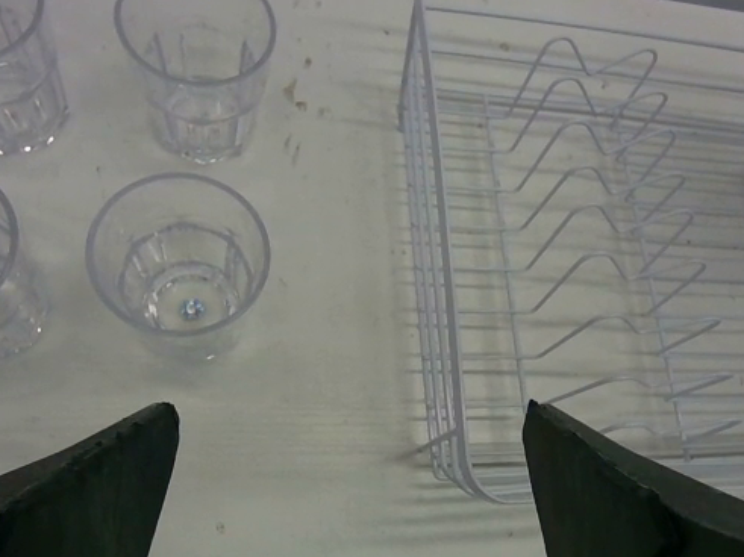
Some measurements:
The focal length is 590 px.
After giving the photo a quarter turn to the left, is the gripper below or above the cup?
Above

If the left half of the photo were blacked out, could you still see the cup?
No

